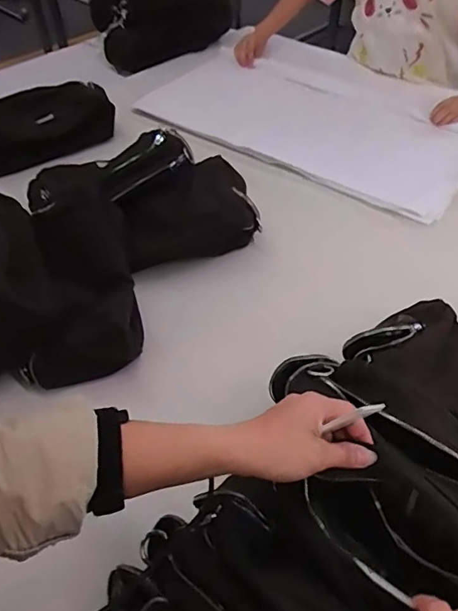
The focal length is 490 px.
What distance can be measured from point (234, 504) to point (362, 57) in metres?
1.224

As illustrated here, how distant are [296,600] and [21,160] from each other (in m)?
0.893

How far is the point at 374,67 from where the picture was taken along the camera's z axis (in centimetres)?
125.3

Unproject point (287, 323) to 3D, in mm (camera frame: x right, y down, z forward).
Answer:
(89, 27, 739)

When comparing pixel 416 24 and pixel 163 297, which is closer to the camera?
pixel 163 297

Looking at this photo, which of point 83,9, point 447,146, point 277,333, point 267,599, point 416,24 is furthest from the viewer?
point 83,9

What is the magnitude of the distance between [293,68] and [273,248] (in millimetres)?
688

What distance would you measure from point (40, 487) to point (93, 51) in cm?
136.5

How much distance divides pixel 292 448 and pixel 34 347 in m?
0.382

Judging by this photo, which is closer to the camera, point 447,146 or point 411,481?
point 411,481

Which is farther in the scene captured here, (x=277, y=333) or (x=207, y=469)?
(x=277, y=333)

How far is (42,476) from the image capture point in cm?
33.0

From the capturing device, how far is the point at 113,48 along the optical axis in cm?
136.5

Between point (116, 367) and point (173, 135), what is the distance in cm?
41.6

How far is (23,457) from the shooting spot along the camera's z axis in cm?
32.9

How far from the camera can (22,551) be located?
1.100 ft

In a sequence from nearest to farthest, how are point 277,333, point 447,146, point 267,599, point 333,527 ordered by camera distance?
point 267,599, point 333,527, point 277,333, point 447,146

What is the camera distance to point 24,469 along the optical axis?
0.327 metres

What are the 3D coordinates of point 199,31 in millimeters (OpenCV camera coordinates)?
(-87, -806, 1410)

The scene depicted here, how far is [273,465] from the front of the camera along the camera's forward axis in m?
0.379

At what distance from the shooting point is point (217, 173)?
2.657 ft

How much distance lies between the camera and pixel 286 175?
0.937 m

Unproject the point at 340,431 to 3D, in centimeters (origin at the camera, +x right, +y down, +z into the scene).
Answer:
(9.6, 10.9, 42.8)
